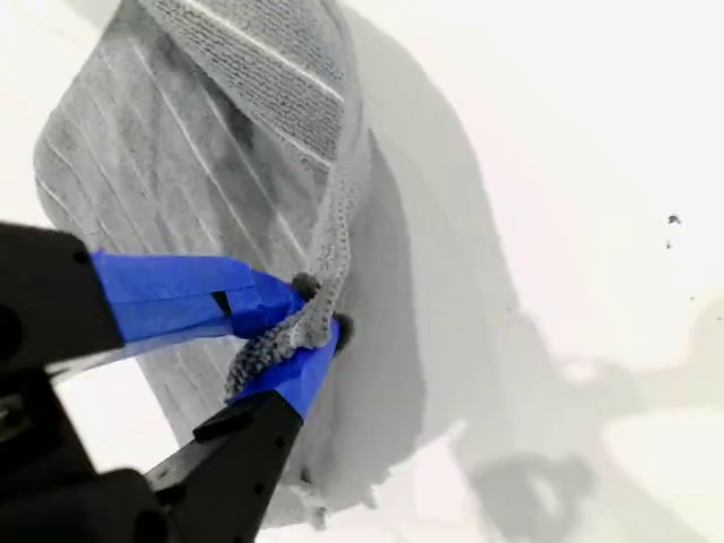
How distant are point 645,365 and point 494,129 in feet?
0.32

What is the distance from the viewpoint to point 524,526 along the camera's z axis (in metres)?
0.20

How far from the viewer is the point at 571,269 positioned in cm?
18.1

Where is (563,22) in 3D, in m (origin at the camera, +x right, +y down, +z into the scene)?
(0.067, -0.085, 0.175)

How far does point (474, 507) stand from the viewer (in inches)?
8.15

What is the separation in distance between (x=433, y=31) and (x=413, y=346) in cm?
12.4

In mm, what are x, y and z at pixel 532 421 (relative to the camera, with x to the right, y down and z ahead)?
(63, 57, 193)

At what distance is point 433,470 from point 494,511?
1.10 inches

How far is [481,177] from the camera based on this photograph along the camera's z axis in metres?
0.19

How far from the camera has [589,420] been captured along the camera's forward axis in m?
0.18

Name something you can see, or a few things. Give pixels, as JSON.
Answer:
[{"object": "towel", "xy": [136, 181]}]

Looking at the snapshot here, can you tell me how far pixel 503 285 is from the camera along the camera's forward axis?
0.19 m

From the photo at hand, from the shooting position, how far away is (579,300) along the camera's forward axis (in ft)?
0.59

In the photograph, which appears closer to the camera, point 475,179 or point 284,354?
point 284,354

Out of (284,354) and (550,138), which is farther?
(550,138)

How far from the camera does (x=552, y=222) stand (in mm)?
183

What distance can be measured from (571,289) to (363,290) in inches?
3.26
